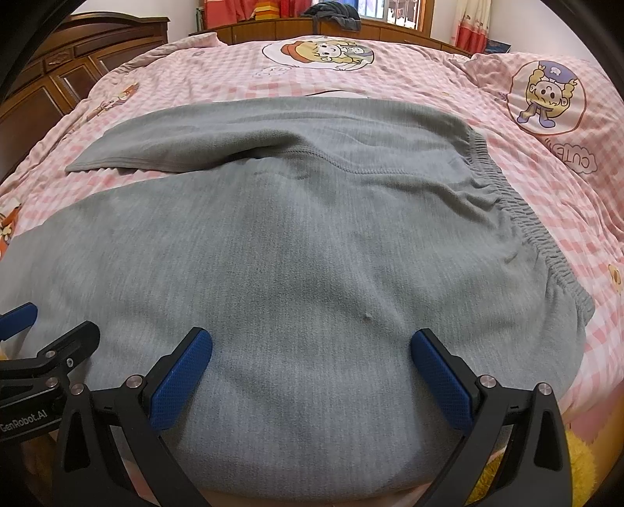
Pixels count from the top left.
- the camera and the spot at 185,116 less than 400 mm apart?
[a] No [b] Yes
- [b] Yes
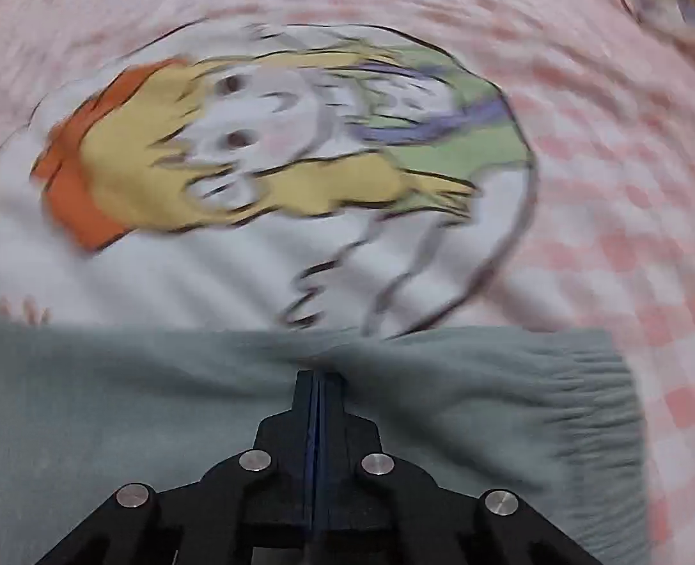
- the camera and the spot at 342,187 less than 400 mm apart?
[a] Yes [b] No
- [a] Yes
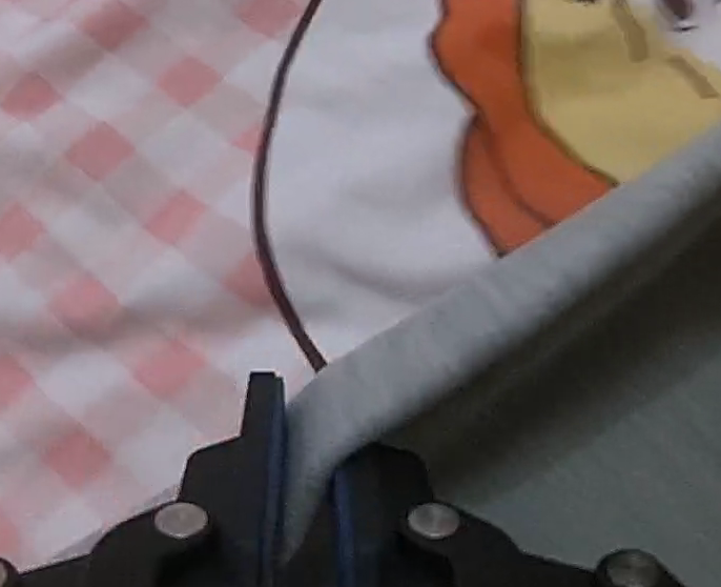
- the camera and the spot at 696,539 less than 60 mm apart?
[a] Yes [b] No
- [b] No
